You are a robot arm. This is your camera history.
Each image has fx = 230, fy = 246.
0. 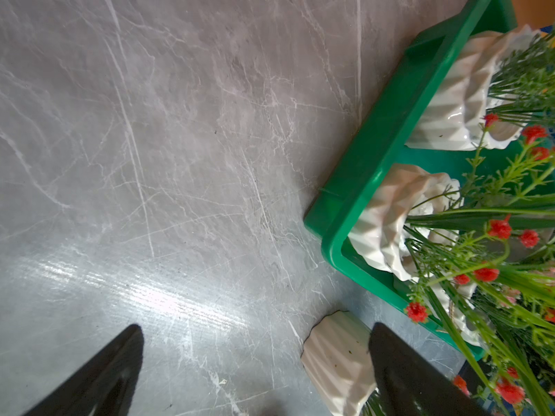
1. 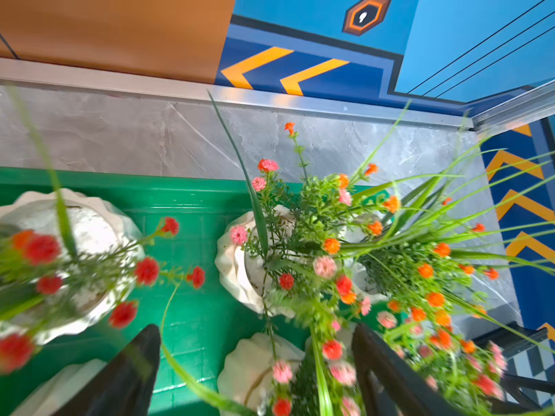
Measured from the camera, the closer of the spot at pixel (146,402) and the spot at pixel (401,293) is the spot at pixel (146,402).
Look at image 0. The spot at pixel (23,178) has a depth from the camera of 13.5 cm.
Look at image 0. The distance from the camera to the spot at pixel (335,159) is 24.2 cm.
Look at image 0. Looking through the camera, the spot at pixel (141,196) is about 16.9 cm away.
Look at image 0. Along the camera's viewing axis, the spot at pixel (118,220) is 16.5 cm out.
